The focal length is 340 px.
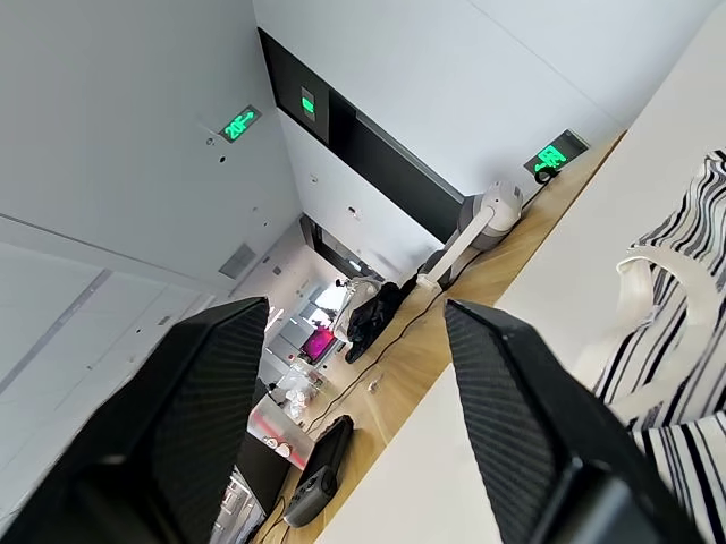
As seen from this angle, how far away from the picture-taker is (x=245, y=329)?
0.280 ft

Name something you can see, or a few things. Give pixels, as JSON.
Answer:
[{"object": "green wall signs", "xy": [241, 121]}]

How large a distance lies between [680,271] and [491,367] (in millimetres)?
225

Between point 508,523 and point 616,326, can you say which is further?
point 616,326

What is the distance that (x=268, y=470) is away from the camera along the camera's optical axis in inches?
30.42

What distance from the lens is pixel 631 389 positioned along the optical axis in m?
0.198

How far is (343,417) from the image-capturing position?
66.2cm

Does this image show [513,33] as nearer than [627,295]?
No

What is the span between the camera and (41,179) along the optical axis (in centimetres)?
173.0

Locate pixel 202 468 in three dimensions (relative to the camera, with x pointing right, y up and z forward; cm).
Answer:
(-3.2, -3.5, 6.7)

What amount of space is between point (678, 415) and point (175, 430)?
21.4 cm

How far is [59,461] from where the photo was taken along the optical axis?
0.049 m

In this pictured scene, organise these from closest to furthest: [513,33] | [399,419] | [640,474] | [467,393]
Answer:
[640,474], [467,393], [399,419], [513,33]

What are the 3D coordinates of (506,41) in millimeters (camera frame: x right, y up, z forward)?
(524, 918, 1263)

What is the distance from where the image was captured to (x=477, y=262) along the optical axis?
0.754 m

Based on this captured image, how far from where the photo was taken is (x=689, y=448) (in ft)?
0.492

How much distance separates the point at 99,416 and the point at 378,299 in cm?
131.1
